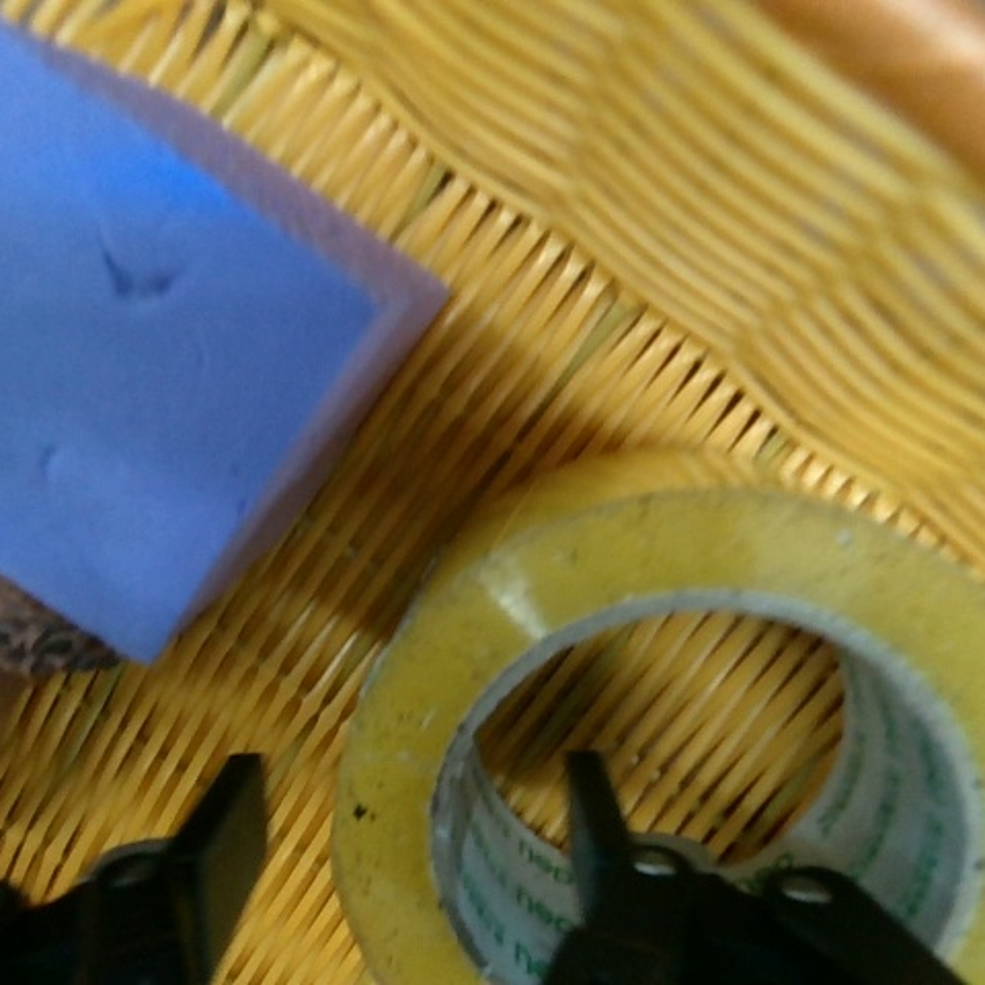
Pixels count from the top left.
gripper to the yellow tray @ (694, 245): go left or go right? Right, as far as I can tell.
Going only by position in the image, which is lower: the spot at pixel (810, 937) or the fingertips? The spot at pixel (810, 937) is lower in the image.
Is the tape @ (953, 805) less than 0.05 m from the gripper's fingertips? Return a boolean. false
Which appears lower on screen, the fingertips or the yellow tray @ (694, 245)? In the picture, the fingertips appear lower than the yellow tray @ (694, 245).
